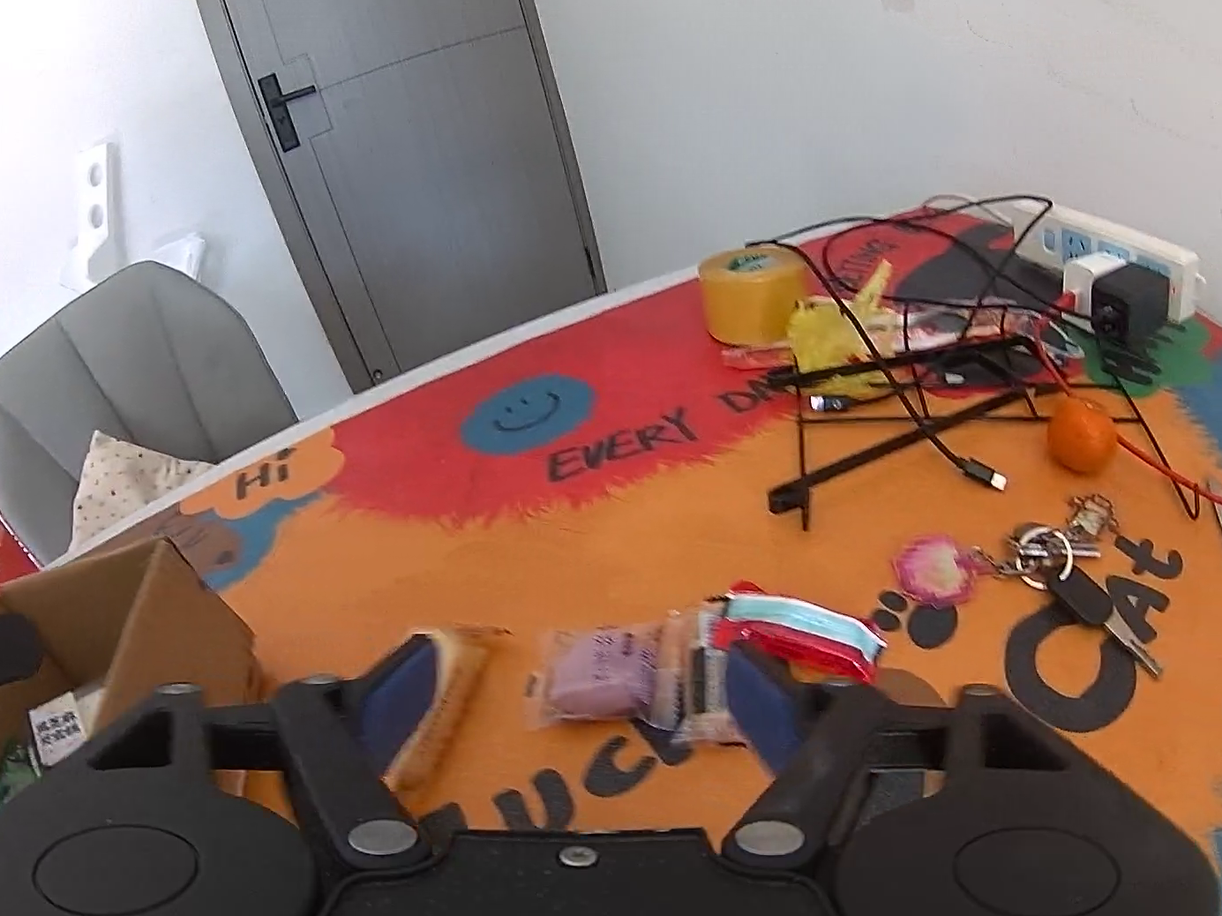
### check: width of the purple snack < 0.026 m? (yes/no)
No.

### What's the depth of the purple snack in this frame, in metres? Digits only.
0.248

